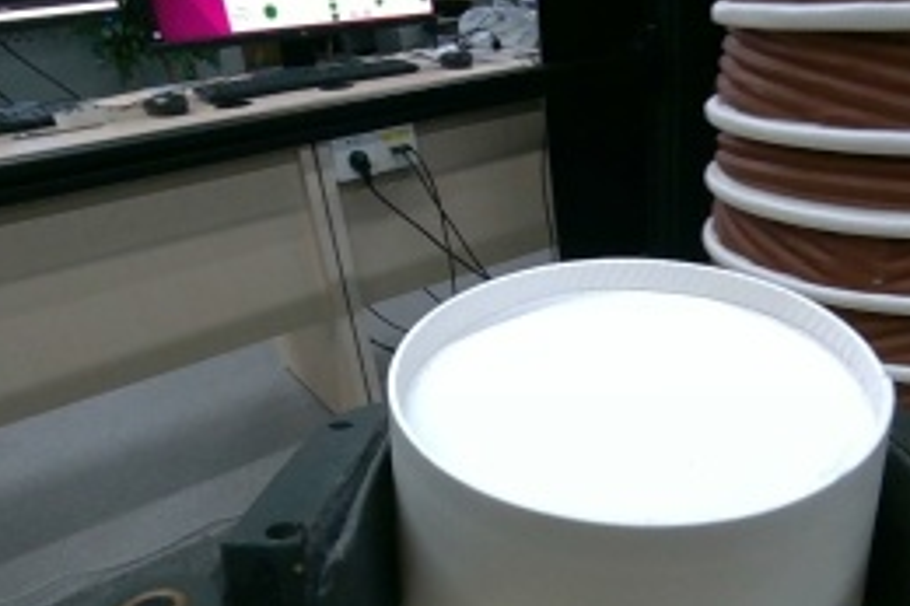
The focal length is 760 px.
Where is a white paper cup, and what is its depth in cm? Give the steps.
Pixel: (642, 408)
Edges: (400, 539), (866, 539)
Apparent span = 866 - 400 = 466 px
True span ~ 5.0 cm
Depth = focal length * true span / apparent span = 760 * 5.0 / 466 = 8.2 cm
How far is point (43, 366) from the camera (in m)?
1.255
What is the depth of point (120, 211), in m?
1.236
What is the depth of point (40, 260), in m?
1.195
